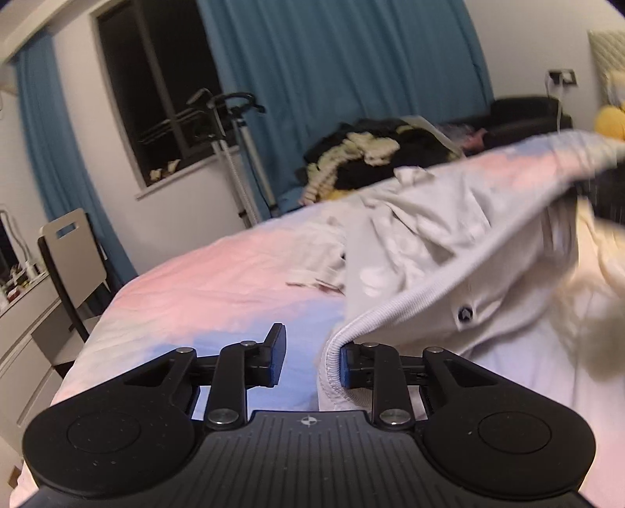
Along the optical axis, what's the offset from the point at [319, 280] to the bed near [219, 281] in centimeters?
~9.7 centimetres

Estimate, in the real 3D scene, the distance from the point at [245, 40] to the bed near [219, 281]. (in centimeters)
~142.1 centimetres

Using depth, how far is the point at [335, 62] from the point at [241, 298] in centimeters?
~151.0 centimetres

